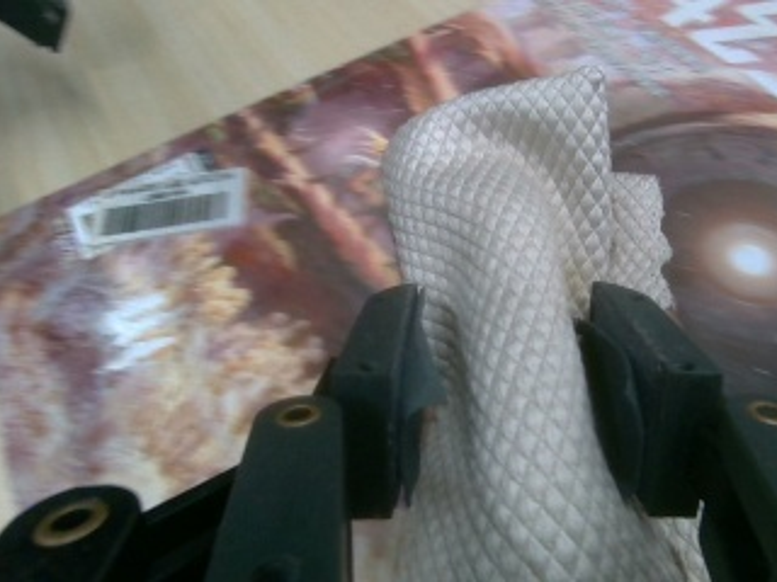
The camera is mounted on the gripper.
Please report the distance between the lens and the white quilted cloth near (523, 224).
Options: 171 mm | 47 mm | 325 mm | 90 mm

90 mm

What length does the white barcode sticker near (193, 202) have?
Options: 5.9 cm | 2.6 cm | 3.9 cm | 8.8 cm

3.9 cm

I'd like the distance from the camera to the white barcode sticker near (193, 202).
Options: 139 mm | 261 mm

139 mm

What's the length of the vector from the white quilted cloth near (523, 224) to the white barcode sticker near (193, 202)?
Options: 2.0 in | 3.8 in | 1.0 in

3.8 in

